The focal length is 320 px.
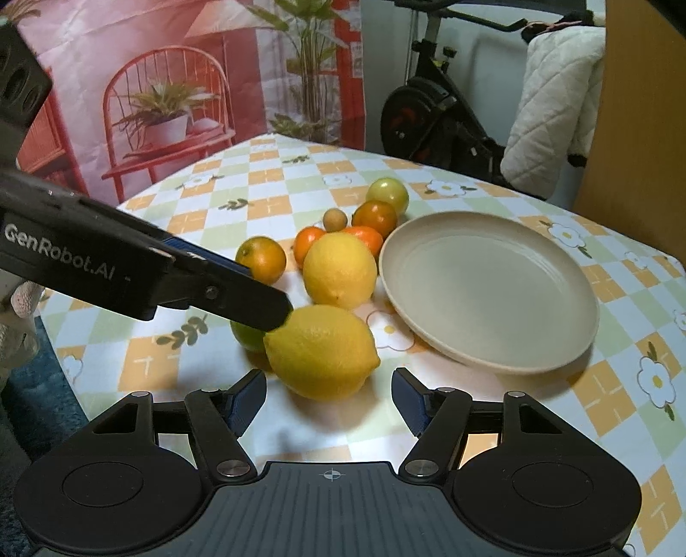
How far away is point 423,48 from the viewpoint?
907 millimetres

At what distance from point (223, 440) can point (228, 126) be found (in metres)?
1.058

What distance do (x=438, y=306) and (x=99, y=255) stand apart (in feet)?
0.742

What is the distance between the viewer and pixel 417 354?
0.703ft

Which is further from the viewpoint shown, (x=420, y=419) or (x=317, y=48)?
(x=317, y=48)

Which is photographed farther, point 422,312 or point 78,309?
point 78,309

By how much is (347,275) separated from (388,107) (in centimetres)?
135.5

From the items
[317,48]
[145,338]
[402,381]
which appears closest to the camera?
[402,381]

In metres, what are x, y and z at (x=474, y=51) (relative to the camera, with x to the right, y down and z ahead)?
(0.627, -1.071, 0.960)

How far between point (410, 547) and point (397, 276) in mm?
233

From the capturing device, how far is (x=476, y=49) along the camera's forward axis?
3.111 feet

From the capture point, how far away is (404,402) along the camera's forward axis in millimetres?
112

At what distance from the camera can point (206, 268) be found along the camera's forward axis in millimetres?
94

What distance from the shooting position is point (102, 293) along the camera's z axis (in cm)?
6.4

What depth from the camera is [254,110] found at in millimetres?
892

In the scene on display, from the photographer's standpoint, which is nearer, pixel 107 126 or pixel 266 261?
pixel 266 261

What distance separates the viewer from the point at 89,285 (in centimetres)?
6.2

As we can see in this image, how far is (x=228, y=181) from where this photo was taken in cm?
45.6

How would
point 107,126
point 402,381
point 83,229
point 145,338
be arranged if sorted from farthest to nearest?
point 107,126, point 145,338, point 402,381, point 83,229

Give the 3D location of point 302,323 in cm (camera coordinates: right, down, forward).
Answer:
(-1.5, 1.3, 17.5)

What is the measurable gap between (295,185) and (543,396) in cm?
38.8

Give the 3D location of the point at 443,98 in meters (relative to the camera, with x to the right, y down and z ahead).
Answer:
(0.420, -0.741, 0.956)

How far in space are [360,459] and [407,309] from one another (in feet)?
0.378
